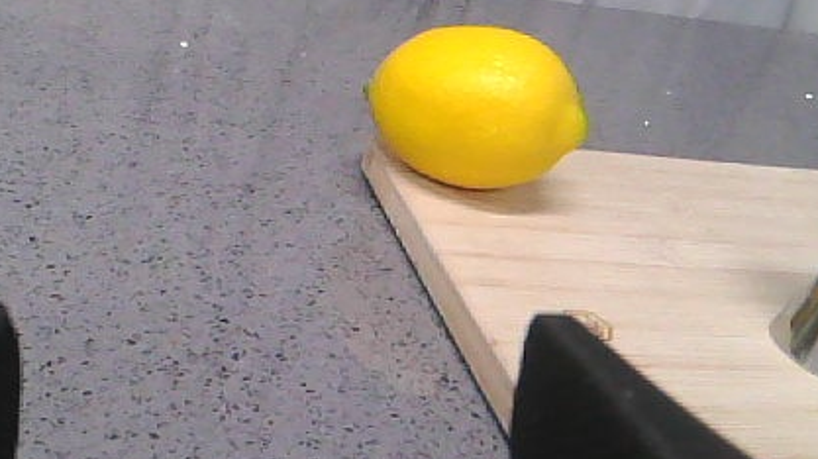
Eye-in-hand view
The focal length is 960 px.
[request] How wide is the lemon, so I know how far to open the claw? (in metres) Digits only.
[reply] 0.078
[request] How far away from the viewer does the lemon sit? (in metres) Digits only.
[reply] 0.371
